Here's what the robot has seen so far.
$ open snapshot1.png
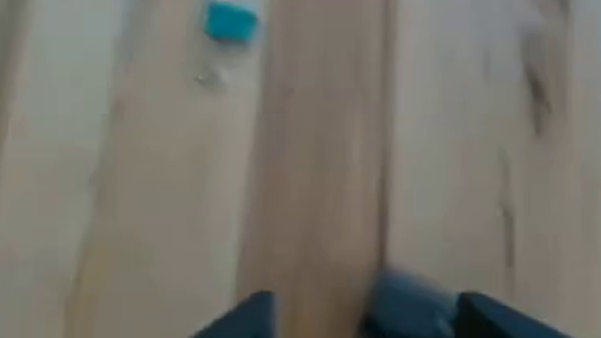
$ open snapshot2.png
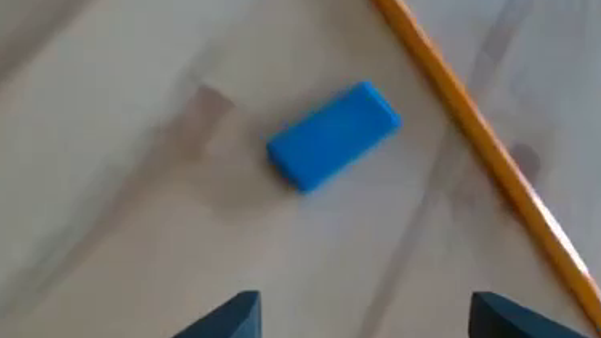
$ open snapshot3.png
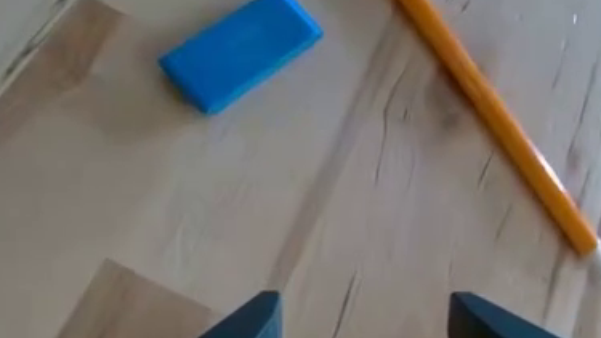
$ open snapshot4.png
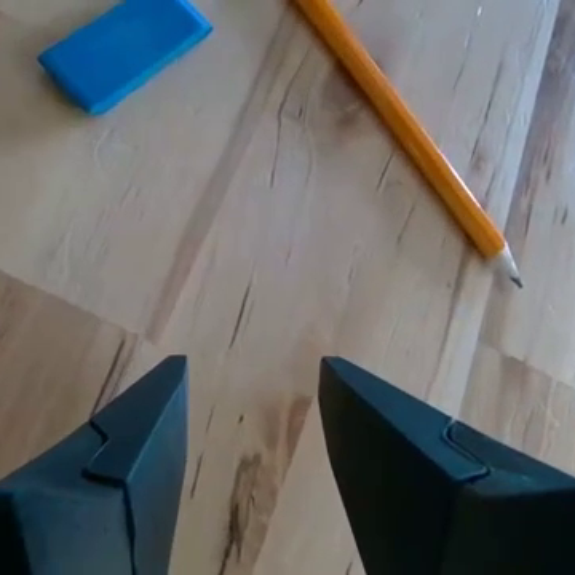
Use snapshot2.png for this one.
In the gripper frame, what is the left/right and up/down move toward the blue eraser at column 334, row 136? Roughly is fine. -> left by 0 inches and up by 1 inch
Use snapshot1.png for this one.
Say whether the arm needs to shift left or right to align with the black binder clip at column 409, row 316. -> right
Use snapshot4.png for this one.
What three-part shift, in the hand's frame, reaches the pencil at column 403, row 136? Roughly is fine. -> right by 2 inches, up by 2 inches and forward by 3 inches
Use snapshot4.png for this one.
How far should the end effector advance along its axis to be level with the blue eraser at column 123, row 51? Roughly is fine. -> 2 inches
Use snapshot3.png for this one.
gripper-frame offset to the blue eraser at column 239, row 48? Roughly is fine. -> left by 1 inch, up by 2 inches and forward by 2 inches
